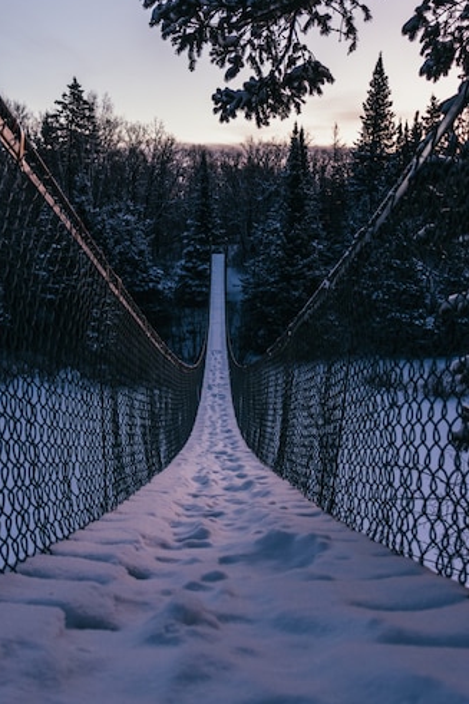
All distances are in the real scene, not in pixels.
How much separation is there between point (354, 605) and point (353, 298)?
1.58 metres

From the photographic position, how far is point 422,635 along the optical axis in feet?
4.30

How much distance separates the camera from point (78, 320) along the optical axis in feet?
9.67

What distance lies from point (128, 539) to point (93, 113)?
122 feet

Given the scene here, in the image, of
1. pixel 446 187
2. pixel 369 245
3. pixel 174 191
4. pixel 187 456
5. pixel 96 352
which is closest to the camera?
pixel 446 187

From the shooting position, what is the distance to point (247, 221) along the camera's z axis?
163 ft

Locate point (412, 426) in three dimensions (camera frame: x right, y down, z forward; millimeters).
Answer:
(604, 254, 1940)

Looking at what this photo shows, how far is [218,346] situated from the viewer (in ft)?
83.4

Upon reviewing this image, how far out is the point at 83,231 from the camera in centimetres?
285

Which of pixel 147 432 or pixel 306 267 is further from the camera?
pixel 306 267

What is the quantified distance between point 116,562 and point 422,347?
1.33 metres

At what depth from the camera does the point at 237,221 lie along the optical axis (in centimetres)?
4908

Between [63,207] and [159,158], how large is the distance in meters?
42.5

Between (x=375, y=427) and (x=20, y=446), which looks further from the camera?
(x=375, y=427)

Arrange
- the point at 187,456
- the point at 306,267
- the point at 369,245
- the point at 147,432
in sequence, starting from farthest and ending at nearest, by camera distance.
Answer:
the point at 306,267
the point at 187,456
the point at 147,432
the point at 369,245

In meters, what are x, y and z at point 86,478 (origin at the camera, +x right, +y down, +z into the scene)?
(-0.78, 0.66, 2.95)

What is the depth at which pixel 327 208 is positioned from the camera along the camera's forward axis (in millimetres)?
42192

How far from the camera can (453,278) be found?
2085mm

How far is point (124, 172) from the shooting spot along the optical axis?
126 ft

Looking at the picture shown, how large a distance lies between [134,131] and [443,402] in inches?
1716

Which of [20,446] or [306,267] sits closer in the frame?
[20,446]

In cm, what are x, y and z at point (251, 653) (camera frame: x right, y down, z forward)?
(4, 68, 129)

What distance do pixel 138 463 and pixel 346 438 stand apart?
96.6 inches
